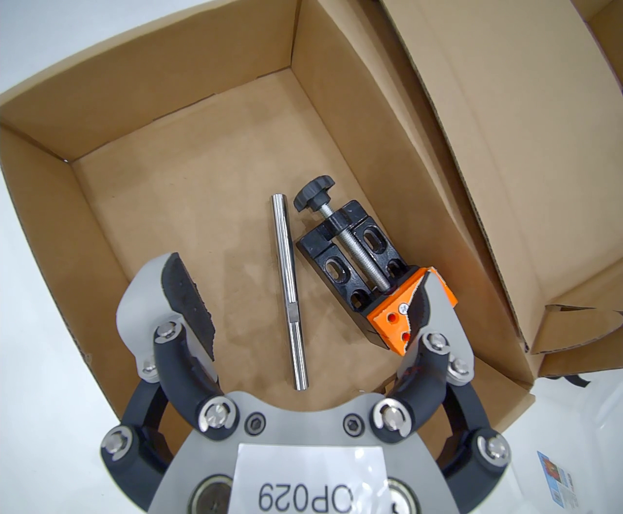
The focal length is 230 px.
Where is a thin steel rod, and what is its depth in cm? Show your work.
Pixel: (288, 286)
Endpoints: (278, 194), (303, 390)
Size in pixels = √((303 - 278)² + (390 - 194)²) = 198 px
Actual size ≈ 15.2 cm
Depth = focal length × actual size / size in pixels = 230 × 15.2 / 198 = 17.7 cm
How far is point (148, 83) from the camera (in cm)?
15.2
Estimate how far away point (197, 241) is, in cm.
18.0
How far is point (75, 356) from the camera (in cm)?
16.0
